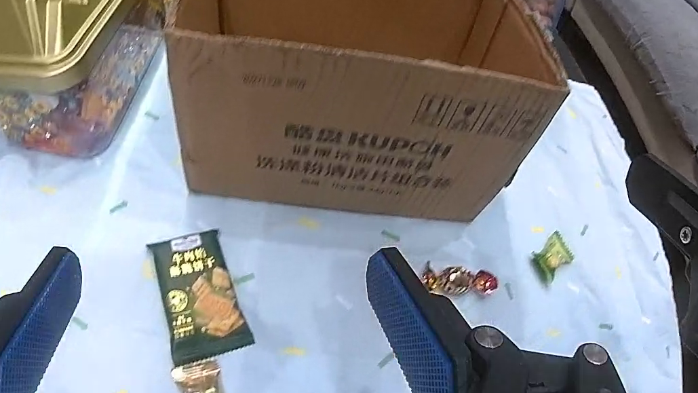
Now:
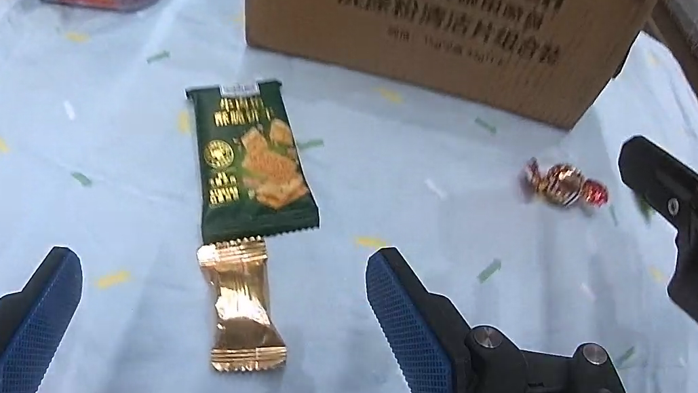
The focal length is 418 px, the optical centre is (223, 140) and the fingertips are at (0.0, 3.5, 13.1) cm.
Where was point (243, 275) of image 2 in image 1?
[204, 384]
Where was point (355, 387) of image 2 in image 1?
out of view
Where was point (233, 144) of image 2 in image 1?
[186, 292]
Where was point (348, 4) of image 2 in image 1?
[265, 168]
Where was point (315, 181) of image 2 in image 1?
[248, 310]
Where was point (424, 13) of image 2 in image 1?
[328, 169]
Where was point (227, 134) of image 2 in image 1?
[181, 283]
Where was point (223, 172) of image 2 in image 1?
[181, 315]
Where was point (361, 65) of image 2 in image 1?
[283, 200]
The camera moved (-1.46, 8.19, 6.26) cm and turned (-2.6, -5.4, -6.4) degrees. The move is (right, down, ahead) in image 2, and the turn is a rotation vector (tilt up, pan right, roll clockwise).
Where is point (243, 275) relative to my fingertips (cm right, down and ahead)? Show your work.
Match in image 1: (204, 384)
Lens distortion: too large to triangulate
Estimated depth ≈ 16.6 cm
Right of the camera ≈ 0.8 cm
Down from the camera ≈ 5.6 cm
From the fingertips = (right, down, depth) − fingertips = (0.8, 5.6, 16.6) − (0.0, 3.5, 13.1) = (0.8, 2.1, 3.5) cm
Would the fingertips close on that exact spot? no
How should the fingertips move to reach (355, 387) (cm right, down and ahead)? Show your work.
Match in image 1: out of view, so can't triangulate
Estimated depth ≈ 13.8 cm
Right of the camera ≈ 5.2 cm
Down from the camera ≈ 9.7 cm
From the fingertips = (right, down, depth) − fingertips = (5.2, 9.7, 13.8) − (0.0, 3.5, 13.1) = (5.2, 6.2, 0.7) cm
Would the fingertips close on that exact spot? no
